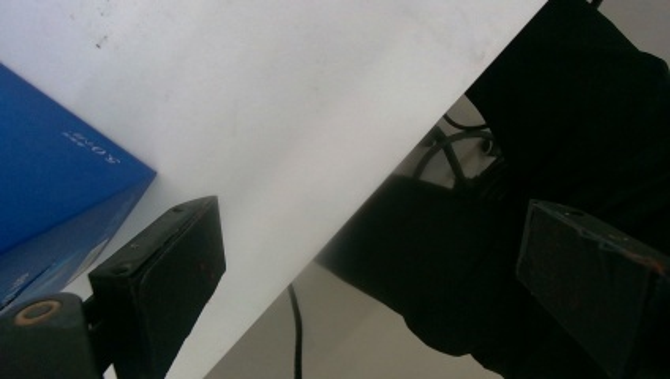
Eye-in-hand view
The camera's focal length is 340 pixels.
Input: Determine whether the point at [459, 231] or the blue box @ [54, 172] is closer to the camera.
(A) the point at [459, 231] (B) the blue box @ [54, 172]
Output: B
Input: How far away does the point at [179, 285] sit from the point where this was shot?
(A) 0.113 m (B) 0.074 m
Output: B
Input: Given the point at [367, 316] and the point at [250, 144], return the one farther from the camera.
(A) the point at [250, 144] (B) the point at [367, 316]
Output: B
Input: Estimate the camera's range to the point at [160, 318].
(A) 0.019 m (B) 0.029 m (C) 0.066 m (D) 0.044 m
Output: C
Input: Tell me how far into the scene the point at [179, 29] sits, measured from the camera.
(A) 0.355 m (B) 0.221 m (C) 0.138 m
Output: B
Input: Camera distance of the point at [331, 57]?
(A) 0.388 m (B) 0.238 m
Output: B
